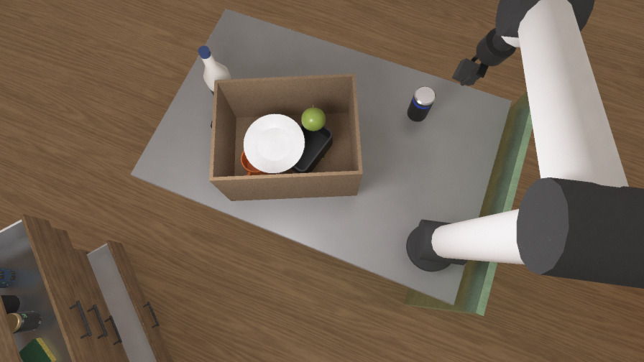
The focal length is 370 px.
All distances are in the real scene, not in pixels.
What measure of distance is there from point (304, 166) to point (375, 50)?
4.762ft

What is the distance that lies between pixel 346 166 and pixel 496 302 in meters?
1.245

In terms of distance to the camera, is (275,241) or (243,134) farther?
(275,241)

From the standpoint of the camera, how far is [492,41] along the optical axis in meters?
0.783

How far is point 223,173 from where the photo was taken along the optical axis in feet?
3.494

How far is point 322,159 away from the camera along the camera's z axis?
1.188 m

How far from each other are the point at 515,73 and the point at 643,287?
86.41 inches

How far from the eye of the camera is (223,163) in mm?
1077

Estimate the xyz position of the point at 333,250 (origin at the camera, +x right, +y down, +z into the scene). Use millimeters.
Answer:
(34, 210, 1121)

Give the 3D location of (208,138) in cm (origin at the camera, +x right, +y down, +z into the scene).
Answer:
(-38.2, -14.3, 123.9)

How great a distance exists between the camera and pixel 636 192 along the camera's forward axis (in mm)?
380

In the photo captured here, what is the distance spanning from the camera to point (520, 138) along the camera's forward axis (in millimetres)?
1100

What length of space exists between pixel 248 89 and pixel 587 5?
0.811 meters

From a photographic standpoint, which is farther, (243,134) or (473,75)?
(243,134)

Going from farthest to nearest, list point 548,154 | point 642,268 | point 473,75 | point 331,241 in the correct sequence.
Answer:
point 331,241 → point 473,75 → point 548,154 → point 642,268

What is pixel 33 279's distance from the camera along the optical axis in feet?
4.549

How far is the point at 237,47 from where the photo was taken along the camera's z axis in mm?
1343
